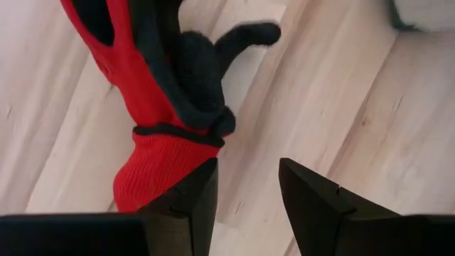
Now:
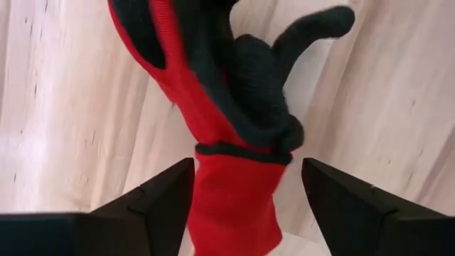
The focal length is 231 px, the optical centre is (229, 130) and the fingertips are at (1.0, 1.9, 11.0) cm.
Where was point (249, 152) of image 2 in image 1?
[187, 133]
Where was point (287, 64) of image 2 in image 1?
[226, 61]
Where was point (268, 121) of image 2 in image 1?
[206, 106]
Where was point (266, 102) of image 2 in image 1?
[206, 90]
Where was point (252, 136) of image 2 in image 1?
[191, 118]
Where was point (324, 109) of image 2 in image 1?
[253, 111]
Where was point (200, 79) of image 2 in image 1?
[147, 60]
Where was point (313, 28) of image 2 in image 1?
[249, 36]
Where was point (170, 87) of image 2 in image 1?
[114, 66]
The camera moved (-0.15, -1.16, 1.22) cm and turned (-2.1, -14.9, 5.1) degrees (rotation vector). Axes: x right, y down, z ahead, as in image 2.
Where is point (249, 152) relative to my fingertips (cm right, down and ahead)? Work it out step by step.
In image 1: (187, 133)
Lens distortion: small
With the camera's turn undone = (187, 133) rotated by (2.1, 14.9, -5.1) degrees = (248, 126)
Parallax in y = 126 - 152 = -26 px
Pixels from centre = 126 - 130 = -4 px
Depth = (focal length * move down - pixels from centre * move ahead) / parallax = (231 * (-1.16) - (-4) * 1.22) / (-26) = (-267.96 - (-4.88)) / (-26) = -263.08 / (-26) = 10.1 cm
Right of the camera = (x - centre x) * depth / focal length = (249 - 229) * 10.1 / 231 = 0.9 cm
Down from the camera = (y - centre y) * depth / focal length = (152 - 130) * 10.1 / 231 = 1.0 cm
Offset = (right, down, depth) - fingertips = (0.9, 1.0, 10.1) - (1.0, 1.9, 11.0) = (-0.1, -0.9, -0.9) cm
Between the fingers? maybe
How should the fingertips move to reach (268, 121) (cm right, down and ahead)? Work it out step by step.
In image 1: (206, 106)
Lens distortion: small
With the camera's turn undone = (206, 106) rotated by (2.1, 14.9, -5.1) degrees = (264, 97)
Parallax in y = 97 - 121 = -24 px
Pixels from centre = 97 - 130 = -33 px
Depth = (focal length * move down - pixels from centre * move ahead) / parallax = (231 * (-1.16) - (-33) * 1.22) / (-24) = (-267.96 - (-40.26)) / (-24) = -227.7 / (-24) = 9.5 cm
Right of the camera = (x - centre x) * depth / focal length = (268 - 229) * 9.5 / 231 = 1.6 cm
Down from the camera = (y - centre y) * depth / focal length = (121 - 130) * 9.5 / 231 = -0.4 cm
Offset = (right, down, depth) - fingertips = (1.6, -0.4, 9.5) - (1.0, 1.9, 11.0) = (0.6, -2.3, -1.5) cm
Between the fingers? no
